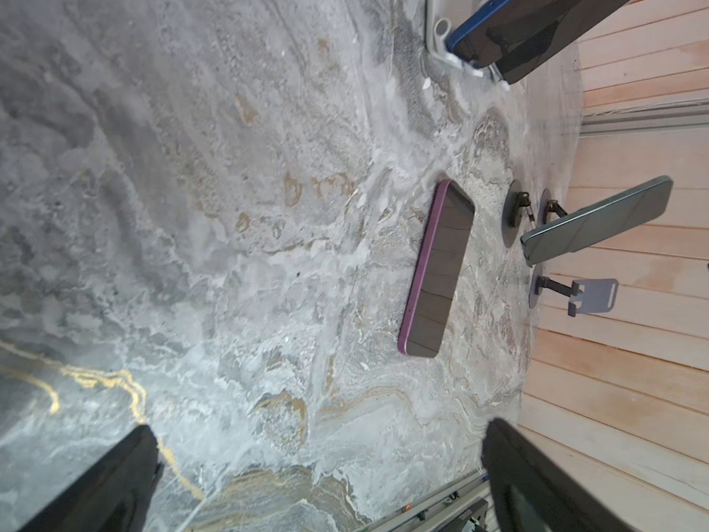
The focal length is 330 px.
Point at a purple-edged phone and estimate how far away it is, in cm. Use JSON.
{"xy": [439, 269], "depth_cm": 29.4}
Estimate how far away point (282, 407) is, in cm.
19.2
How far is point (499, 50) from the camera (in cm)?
25.6
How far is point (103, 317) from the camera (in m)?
0.122
